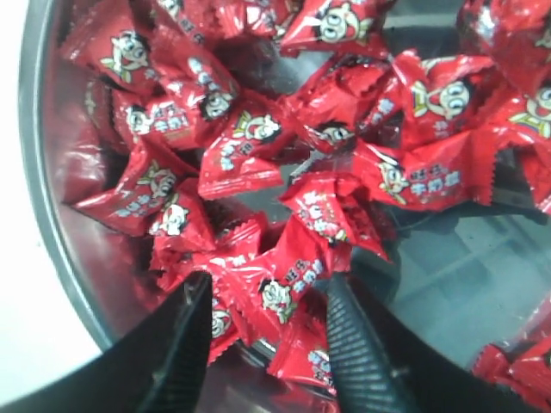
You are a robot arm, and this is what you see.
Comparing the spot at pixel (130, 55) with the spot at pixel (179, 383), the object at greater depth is the spot at pixel (130, 55).
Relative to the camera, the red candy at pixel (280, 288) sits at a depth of 141 mm.
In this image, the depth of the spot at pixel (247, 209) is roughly 166 mm.
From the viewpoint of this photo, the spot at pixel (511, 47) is 99 mm away.
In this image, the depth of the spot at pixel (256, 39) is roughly 135 mm.
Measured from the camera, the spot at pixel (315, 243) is 148 mm away.
